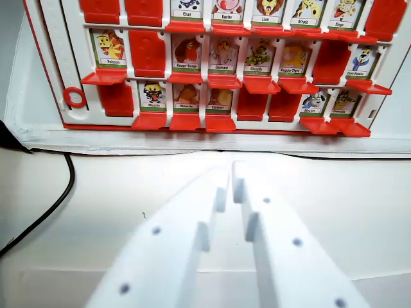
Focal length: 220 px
The real-world distance between the spot at pixel [291, 107] and the spot at pixel [66, 123] is approximately 9 in.
The range from the camera to the red game board @ [64, 58] is 7 in.
Looking through the camera, the spot at pixel [299, 252] is about 2 in away.
